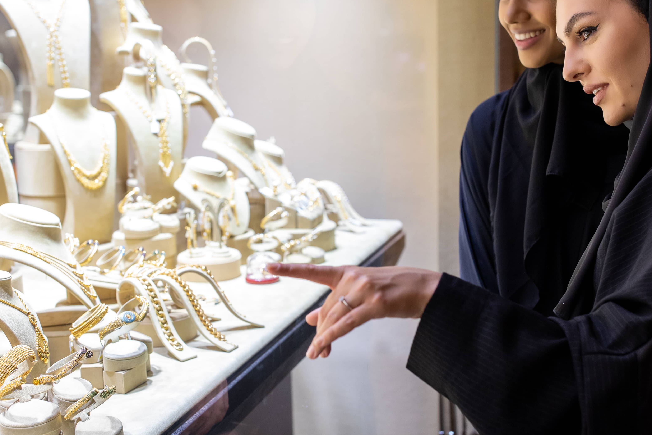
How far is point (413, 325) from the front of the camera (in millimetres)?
2729

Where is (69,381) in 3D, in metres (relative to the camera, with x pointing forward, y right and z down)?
(1.29, -0.40, 0.25)

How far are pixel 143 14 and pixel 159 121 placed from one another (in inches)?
16.5

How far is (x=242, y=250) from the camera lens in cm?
237

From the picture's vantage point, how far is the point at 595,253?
3.34ft

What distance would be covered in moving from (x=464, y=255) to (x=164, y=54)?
1.21 meters

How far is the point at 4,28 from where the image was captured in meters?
3.56

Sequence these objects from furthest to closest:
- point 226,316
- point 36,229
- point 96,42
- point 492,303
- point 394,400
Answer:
point 394,400
point 96,42
point 226,316
point 36,229
point 492,303

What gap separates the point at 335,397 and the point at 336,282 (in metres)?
1.67

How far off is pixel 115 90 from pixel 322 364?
3.11ft

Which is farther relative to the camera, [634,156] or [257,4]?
[257,4]

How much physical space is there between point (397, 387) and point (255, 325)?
4.58 ft

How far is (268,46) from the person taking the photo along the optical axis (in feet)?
10.7

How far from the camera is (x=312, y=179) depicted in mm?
3043

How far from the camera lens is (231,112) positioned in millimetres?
2945

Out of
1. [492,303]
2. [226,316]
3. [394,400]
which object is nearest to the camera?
[492,303]

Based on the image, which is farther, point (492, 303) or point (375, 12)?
point (375, 12)

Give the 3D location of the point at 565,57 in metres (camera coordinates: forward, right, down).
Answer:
(1.08, 0.32, -0.21)

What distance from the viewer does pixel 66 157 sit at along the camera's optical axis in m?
2.02

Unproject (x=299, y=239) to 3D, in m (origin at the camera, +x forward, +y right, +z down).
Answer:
(2.37, -0.07, 0.06)

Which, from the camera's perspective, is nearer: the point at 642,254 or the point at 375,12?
the point at 642,254

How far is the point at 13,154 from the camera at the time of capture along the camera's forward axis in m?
2.60

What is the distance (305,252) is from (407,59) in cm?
112
